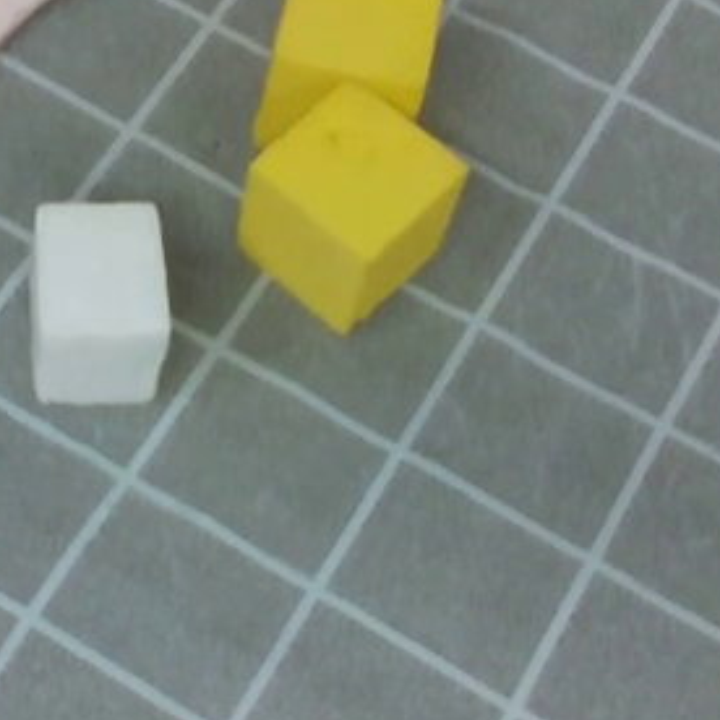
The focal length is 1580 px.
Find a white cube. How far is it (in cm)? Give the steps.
Position in the image: (97, 272)
Edges: (101, 204), (101, 403)
Size in the image = 403 - 204 = 199 px
Real size ≈ 4.5 cm
Depth = focal length × real size / size in the image = 1580 × 4.5 / 199 = 35.7 cm
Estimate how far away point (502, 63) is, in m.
0.415
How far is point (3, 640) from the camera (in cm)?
34.0
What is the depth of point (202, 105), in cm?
40.1
